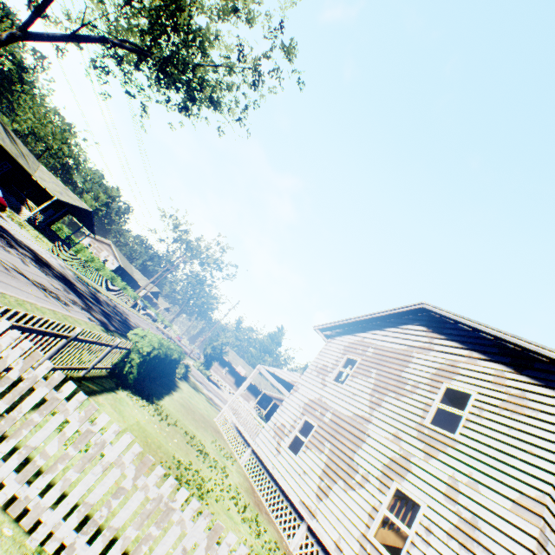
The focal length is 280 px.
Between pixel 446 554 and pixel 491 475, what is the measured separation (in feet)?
6.85

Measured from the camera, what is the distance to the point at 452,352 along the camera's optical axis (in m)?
10.1

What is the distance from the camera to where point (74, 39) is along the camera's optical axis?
16.8 m

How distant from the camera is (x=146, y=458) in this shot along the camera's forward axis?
340 cm

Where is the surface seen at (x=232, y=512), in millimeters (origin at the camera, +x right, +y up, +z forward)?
(-1254, -6584, 7789)

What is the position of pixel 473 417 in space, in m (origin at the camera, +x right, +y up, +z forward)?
(5.70, -4.06, 8.05)

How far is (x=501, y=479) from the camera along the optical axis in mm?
6664

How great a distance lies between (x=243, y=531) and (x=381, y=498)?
13.2 ft

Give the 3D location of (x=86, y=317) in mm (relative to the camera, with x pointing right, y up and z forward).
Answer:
(-9991, -2107, 14500)

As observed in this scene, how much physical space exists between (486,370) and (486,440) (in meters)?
2.20

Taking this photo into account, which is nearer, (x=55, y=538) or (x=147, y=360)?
(x=55, y=538)

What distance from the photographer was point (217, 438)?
14.0 m

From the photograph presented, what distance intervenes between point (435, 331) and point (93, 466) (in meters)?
11.6

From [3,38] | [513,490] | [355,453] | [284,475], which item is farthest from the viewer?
[3,38]

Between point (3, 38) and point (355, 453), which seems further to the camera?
point (3, 38)

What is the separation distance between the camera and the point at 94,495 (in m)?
3.20

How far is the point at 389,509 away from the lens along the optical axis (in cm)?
1661

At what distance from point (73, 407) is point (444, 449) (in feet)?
30.2

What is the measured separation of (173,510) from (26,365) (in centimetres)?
252

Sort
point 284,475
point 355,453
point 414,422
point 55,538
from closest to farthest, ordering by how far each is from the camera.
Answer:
point 55,538 → point 414,422 → point 355,453 → point 284,475

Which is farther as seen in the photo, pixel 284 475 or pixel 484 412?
pixel 284 475

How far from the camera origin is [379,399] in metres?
10.7

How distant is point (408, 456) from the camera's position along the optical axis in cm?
844
